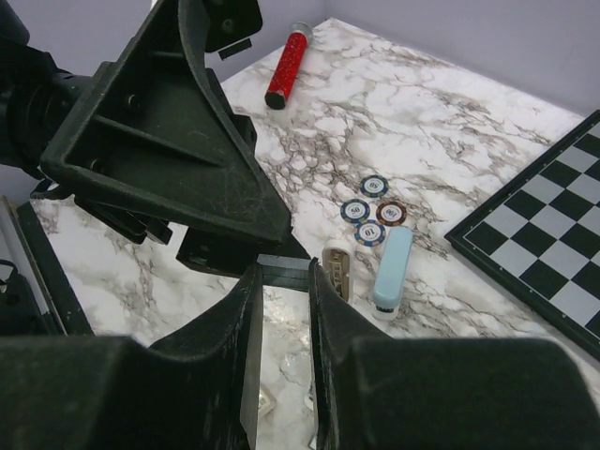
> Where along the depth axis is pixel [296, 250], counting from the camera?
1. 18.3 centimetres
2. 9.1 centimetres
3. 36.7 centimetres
1
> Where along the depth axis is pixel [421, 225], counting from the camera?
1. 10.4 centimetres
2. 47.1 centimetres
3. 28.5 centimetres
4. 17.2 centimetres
2
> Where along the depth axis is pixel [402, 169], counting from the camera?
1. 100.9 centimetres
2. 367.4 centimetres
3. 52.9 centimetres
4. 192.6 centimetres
3
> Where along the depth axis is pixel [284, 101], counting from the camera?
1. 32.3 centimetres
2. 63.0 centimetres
2
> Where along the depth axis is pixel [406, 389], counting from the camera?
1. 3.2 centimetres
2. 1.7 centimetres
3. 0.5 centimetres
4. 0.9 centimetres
1
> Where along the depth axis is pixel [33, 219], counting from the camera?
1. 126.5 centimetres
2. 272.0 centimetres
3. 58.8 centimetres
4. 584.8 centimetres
3
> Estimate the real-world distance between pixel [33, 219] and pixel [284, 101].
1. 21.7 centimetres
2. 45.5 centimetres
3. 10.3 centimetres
2
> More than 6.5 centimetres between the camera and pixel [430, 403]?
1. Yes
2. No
2
